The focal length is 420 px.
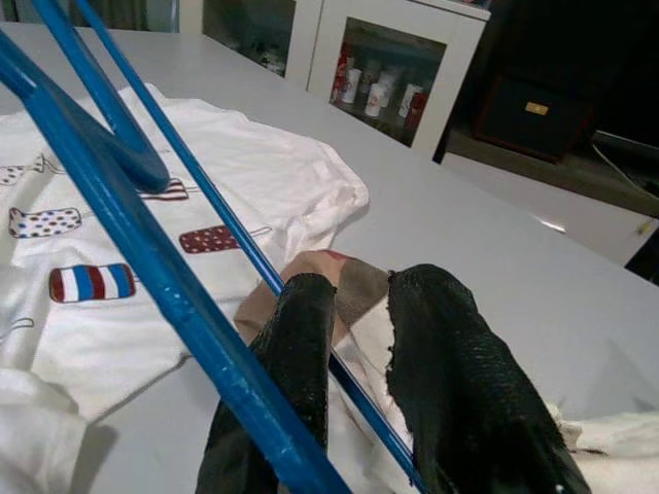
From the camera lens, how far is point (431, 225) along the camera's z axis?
0.47 m

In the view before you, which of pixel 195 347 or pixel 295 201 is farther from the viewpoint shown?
pixel 295 201

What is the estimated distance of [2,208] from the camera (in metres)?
0.32

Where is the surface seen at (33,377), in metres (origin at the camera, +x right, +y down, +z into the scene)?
(-0.163, 0.074, 0.228)

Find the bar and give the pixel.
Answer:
(350,384)

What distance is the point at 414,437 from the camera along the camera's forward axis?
7.7 centimetres

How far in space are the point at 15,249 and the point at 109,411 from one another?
0.15 metres

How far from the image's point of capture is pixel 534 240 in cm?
50.5

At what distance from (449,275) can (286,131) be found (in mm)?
520

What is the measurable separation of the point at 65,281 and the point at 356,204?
29.1cm

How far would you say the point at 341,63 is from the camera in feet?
3.55

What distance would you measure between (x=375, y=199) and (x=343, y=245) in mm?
114

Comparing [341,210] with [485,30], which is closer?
[341,210]

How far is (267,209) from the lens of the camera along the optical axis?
0.41 m

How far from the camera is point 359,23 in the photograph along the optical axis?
3.311ft

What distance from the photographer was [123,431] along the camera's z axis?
0.22 meters

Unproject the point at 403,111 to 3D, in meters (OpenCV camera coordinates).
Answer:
(0.201, -0.357, 1.135)
